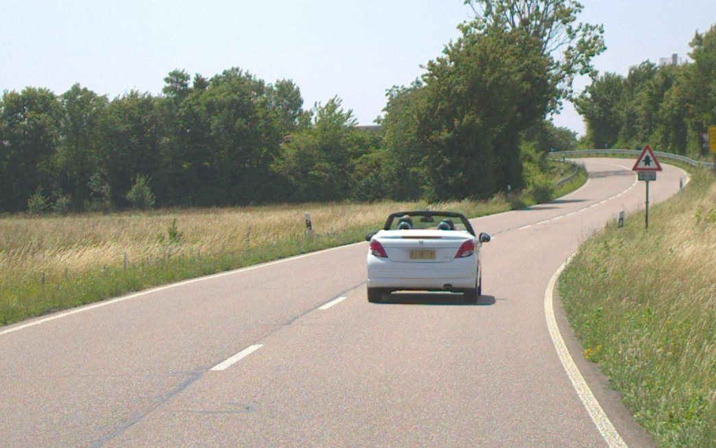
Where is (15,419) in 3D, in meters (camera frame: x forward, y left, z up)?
(16.56, 2.43, -1.38)

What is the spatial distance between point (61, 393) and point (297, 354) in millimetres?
4966

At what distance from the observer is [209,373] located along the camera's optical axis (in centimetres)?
2105

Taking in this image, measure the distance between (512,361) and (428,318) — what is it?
7.58m

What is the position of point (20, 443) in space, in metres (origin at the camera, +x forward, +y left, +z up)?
(14.94, 2.16, -1.40)

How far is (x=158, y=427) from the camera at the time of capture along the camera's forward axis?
628 inches

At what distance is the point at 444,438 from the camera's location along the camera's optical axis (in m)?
15.5

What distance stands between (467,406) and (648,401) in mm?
1355

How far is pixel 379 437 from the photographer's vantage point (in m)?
15.5

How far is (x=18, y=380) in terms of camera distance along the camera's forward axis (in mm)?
20259

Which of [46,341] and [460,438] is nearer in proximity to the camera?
[460,438]

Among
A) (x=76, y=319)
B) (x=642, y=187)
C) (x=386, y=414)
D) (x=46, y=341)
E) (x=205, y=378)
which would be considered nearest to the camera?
(x=386, y=414)

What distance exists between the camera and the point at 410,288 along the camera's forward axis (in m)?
34.8

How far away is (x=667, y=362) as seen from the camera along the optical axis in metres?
18.3

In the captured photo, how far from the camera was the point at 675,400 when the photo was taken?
1647cm

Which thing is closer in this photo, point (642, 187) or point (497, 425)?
point (497, 425)

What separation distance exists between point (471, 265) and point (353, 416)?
1740 cm

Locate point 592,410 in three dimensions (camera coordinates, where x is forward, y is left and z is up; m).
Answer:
(17.52, -1.75, -1.38)

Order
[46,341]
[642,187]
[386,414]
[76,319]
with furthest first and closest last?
1. [642,187]
2. [76,319]
3. [46,341]
4. [386,414]

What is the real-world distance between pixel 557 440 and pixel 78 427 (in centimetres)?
328

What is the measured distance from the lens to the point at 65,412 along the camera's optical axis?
17104 mm

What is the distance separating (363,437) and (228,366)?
613 centimetres
